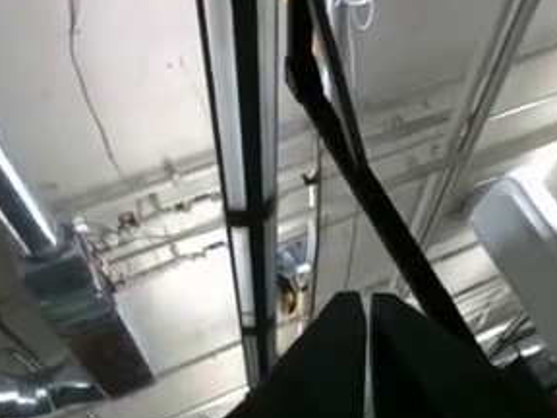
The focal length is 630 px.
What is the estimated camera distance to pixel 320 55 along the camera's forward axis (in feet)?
3.454

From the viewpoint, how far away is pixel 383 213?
95.1cm

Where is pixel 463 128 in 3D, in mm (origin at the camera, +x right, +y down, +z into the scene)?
(1085, -471, 3628)

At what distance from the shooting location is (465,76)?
3.356 metres

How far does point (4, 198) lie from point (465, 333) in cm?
221.5

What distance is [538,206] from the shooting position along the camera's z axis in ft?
13.727

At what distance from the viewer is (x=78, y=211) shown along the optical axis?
3169 millimetres

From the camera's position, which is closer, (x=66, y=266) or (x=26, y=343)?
(x=66, y=266)

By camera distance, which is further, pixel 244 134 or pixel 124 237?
pixel 124 237

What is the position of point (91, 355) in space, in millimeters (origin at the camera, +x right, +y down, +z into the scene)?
(-1099, 864, 3763)

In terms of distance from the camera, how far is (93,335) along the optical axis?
3.590 m

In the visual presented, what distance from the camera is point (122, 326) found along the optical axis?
11.900 feet

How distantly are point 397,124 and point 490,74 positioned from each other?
0.561 metres

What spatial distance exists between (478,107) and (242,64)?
2.125 metres

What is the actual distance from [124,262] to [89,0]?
1.615 meters

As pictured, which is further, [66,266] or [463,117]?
[463,117]

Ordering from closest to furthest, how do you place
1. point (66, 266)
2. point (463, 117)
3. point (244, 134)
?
point (244, 134) → point (66, 266) → point (463, 117)

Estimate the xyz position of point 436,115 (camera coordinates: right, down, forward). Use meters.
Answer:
(0.903, -0.536, 3.546)

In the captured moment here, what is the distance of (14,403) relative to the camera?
13.020 ft

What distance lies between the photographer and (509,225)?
4.228m

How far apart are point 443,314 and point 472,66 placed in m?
2.726

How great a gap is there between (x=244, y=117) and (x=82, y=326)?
6.742ft

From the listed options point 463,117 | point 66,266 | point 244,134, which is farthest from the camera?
point 463,117
